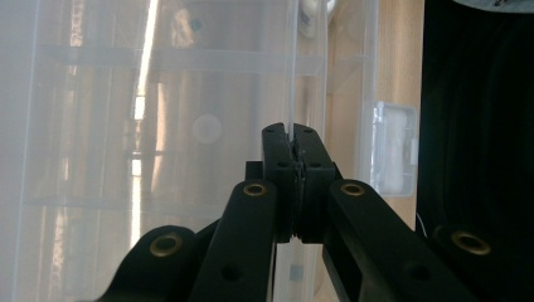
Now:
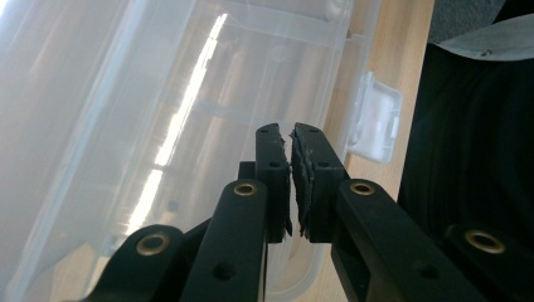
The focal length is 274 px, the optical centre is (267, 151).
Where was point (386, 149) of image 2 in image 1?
[405, 176]
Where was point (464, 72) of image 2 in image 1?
[467, 35]
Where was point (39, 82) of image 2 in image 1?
out of view
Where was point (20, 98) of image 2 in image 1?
out of view
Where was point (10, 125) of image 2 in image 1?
out of view
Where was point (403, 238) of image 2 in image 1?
on the gripper
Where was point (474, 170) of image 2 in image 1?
[496, 163]
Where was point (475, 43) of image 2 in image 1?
out of view
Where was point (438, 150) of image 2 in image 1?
[452, 139]
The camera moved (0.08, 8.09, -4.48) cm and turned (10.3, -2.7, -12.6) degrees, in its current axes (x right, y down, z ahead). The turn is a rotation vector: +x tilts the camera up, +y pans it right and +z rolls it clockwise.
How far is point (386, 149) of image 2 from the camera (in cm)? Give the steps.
In image 1: (405, 176)
Lens distortion: small
Corrected for the turn = (405, 176) rotated by (-10.3, 2.7, 12.6) degrees = (413, 262)
Shift in y = 262 - 149 = 113 px
Pixels from centre = 262 - 151 = 111 px
Depth = (focal length · move down - pixels from centre · move ahead) / shift = (274 · 8.09 - 111 · (-4.48)) / 113 = (2216.66 - (-497.28)) / 113 = 2713.94 / 113 = 24.0 cm
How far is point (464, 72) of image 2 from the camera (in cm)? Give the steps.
In image 1: (467, 35)
Lens distortion: small
Corrected for the turn = (467, 35) rotated by (-10.3, 2.7, 12.6) degrees = (493, 132)
Shift in y = 132 - 72 = 60 px
Pixels from centre = 132 - 151 = -19 px
Depth = (focal length · move down - pixels from centre · move ahead) / shift = (274 · 8.09 - (-19) · (-4.48)) / 60 = (2216.66 - 85.12) / 60 = 2131.54 / 60 = 35.5 cm
